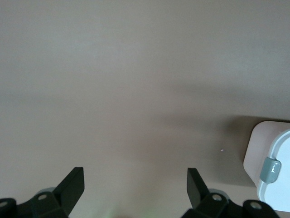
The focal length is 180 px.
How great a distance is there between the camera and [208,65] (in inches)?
20.77

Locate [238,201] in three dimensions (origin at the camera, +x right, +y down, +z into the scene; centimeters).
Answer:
(34.0, 33.1, 64.2)

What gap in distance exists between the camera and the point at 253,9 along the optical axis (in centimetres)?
48.9

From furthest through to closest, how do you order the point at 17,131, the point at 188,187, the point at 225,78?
the point at 17,131 → the point at 225,78 → the point at 188,187

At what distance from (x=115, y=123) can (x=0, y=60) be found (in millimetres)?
401

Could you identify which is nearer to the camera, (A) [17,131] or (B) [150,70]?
(B) [150,70]

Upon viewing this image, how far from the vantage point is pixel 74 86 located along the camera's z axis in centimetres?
55.1

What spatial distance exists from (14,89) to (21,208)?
58.8 cm

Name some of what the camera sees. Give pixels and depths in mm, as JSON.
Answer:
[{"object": "box", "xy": [273, 191], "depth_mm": 453}]

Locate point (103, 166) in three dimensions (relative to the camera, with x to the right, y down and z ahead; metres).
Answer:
(-0.151, 0.194, 0.618)

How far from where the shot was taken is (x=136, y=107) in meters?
0.56

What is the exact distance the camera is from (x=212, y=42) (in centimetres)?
51.1

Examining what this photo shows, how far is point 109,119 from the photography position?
0.58 m

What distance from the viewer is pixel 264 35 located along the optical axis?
504mm

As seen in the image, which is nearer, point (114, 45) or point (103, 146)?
point (114, 45)

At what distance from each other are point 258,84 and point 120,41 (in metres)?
0.44

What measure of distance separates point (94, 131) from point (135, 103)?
0.553ft

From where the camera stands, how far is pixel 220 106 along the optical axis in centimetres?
55.8
